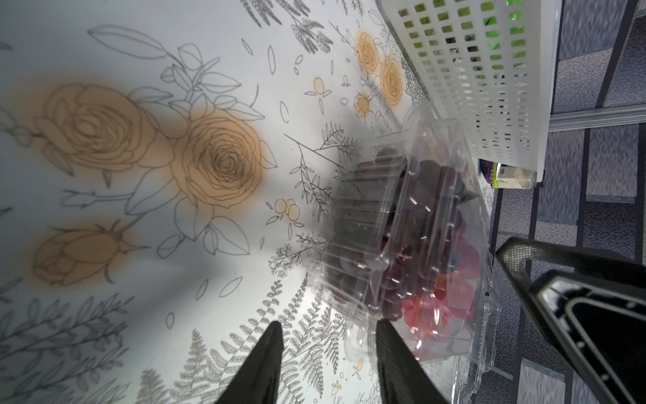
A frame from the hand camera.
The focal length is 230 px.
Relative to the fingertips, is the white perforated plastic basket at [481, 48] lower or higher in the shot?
higher
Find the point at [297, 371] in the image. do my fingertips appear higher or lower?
higher
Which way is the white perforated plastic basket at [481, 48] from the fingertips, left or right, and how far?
11.4 cm right
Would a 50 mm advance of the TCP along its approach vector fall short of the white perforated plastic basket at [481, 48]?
yes
